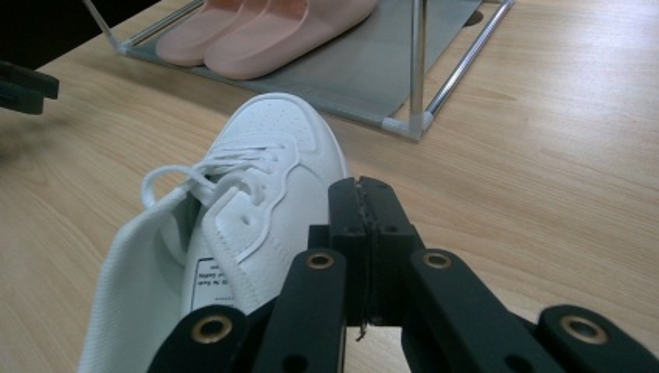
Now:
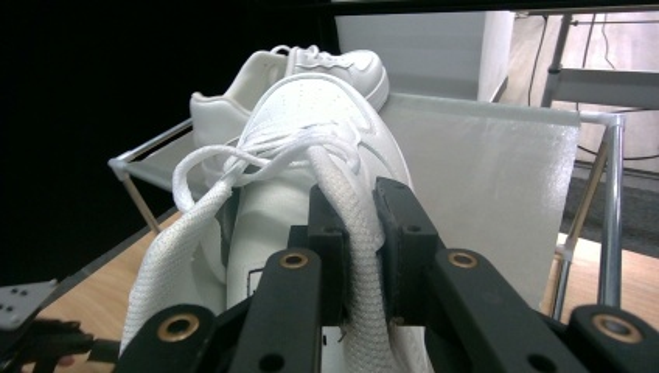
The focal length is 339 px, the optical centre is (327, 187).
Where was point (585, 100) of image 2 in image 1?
out of view
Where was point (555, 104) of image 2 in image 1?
out of view
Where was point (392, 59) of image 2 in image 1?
out of view
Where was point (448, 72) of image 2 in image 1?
out of view
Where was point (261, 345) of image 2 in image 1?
on the gripper
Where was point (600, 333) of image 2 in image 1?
on the gripper
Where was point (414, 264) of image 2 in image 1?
on the gripper
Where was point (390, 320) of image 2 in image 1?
on the gripper
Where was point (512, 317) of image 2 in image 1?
on the gripper
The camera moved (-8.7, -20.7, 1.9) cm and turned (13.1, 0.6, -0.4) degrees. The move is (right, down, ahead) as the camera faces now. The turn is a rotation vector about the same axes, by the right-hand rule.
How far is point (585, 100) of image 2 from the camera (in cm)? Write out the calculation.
In image 1: out of view, so can't triangulate
Depth ≈ 142.1 cm
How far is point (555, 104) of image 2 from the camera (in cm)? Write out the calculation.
In image 1: out of view, so can't triangulate
Depth ≈ 185.5 cm
